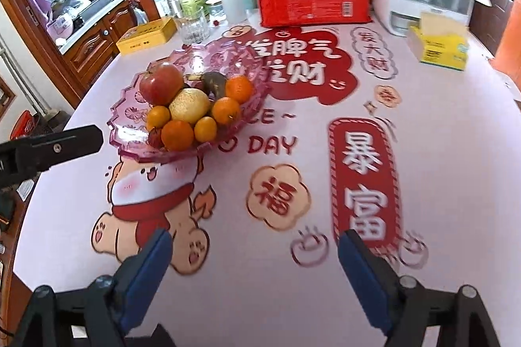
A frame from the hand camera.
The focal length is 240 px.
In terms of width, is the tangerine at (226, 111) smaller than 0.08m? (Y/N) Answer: Y
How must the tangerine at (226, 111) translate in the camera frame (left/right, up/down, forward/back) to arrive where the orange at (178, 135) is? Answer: left 0.064m; down 0.035m; back 0.013m
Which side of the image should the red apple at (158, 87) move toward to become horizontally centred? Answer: right
